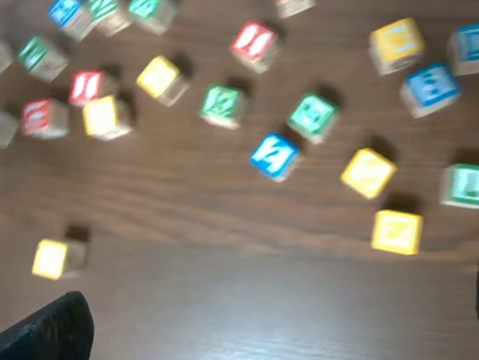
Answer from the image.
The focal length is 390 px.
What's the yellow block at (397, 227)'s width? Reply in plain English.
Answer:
Best guess: 3.4 centimeters.
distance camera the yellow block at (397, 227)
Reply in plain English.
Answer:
Around 29.8 centimeters.
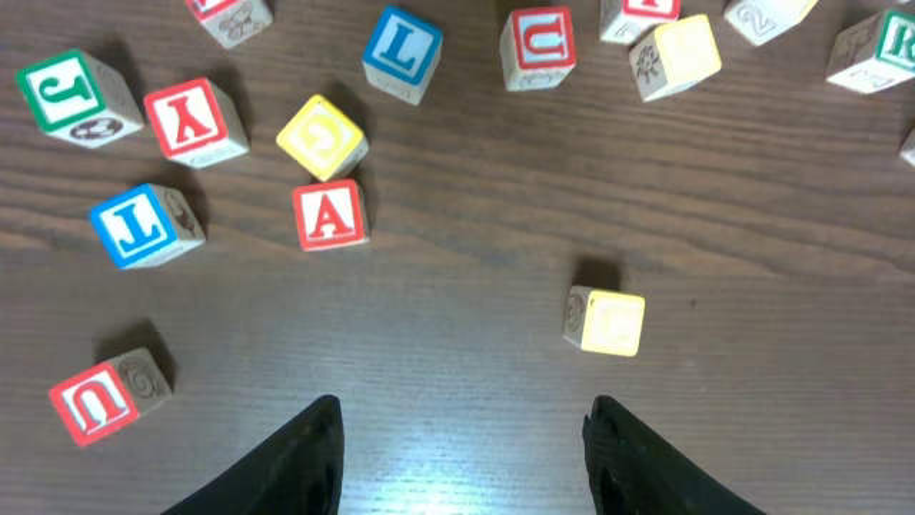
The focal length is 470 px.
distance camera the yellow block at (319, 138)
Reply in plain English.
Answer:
Around 21.8 centimeters.
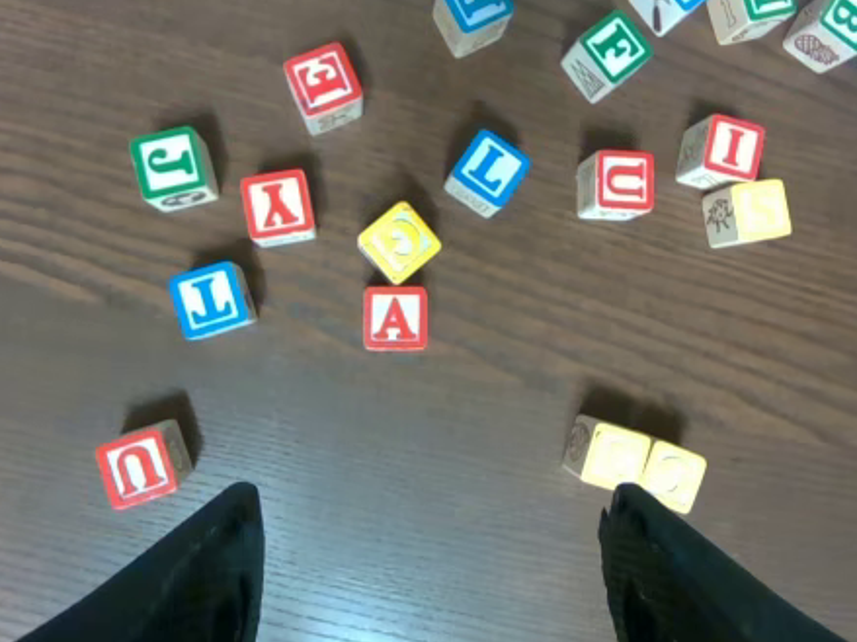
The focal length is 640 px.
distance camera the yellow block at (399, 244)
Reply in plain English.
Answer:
Around 30.6 centimeters.
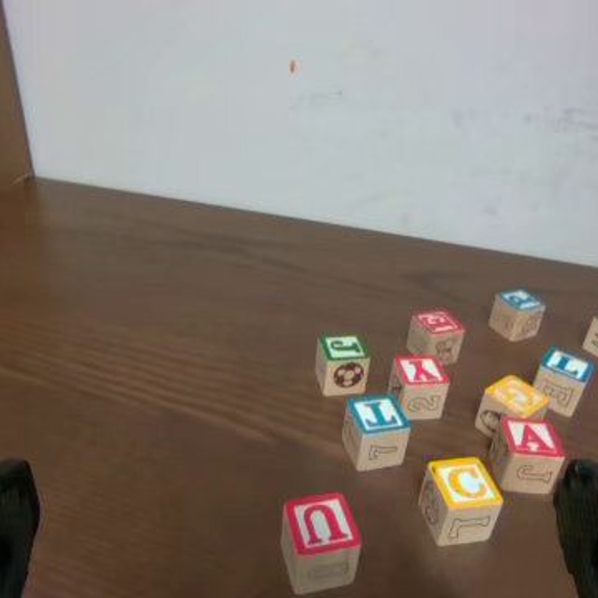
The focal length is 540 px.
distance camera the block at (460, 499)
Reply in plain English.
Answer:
Around 26.6 centimeters.
